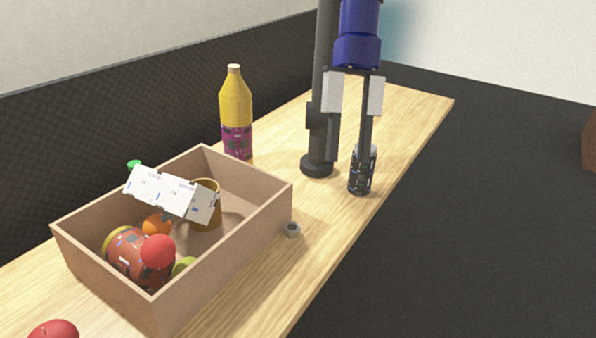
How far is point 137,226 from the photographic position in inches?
34.75

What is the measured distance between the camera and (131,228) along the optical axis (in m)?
0.757

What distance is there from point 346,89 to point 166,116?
2.823 feet

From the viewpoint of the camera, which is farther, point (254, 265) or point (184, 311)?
point (254, 265)

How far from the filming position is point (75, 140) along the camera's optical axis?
2.996ft

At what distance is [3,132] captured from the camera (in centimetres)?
77.5

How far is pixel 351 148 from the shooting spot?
124.5 centimetres

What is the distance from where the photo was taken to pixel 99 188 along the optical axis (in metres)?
1.017

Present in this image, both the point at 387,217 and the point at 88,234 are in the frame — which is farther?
the point at 387,217

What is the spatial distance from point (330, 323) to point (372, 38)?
4.894 feet

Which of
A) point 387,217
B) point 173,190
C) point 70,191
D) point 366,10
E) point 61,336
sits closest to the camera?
point 366,10

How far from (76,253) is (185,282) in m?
0.231

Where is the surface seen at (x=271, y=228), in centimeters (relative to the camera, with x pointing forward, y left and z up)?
(84.7, 6.1, -13.7)

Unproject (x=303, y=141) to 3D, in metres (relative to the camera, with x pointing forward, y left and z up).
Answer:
(1.270, -0.021, 0.096)

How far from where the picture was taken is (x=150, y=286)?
2.338 ft

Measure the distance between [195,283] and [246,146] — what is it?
47.0 cm

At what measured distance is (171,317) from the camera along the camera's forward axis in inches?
25.09
